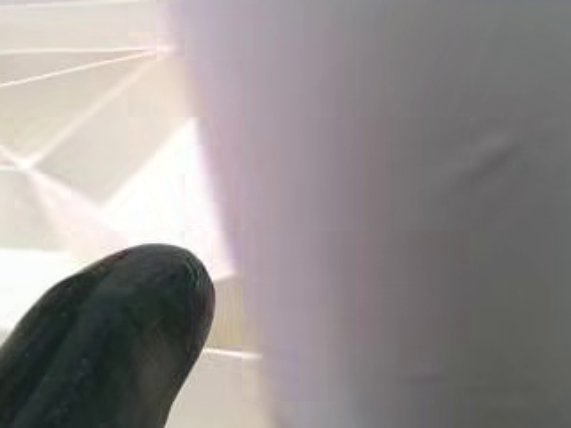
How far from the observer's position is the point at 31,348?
68 mm

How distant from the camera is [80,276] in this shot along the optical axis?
75mm

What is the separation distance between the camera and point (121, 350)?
7.5 cm

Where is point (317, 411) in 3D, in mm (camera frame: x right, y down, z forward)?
(3, 16, 59)

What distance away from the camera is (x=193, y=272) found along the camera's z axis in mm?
102

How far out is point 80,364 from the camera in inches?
2.74

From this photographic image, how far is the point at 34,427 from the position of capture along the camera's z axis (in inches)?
2.52

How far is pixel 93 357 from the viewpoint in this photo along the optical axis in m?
0.071

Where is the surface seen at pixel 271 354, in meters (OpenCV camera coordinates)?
(-0.001, 0.012, 0.060)

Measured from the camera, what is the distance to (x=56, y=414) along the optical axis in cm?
6.6

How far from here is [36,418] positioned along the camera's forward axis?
0.064 metres
